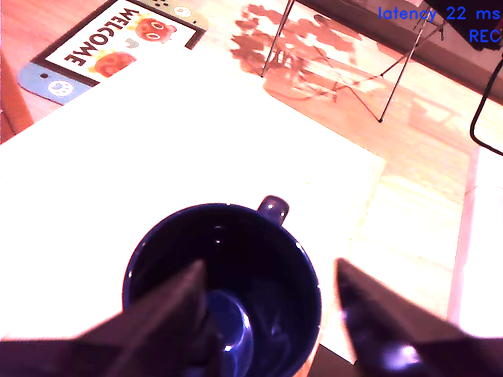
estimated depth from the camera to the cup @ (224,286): 0.7 feet.
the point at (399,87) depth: 6.2 feet.
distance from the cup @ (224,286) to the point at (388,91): 6.1 feet.
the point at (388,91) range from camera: 6.0 feet.
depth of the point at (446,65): 6.9 feet.
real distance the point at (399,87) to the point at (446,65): 1.5 feet.
